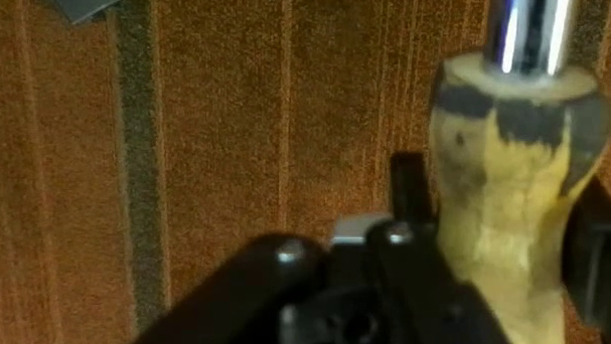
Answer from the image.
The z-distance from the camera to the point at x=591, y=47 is 34.8 in.
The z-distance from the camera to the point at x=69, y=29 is 37.3 in.
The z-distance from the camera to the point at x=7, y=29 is 37.4 in.
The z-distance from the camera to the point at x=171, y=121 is 39.5 in.
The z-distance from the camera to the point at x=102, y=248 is 43.5 in.
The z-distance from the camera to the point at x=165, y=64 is 37.9 in.
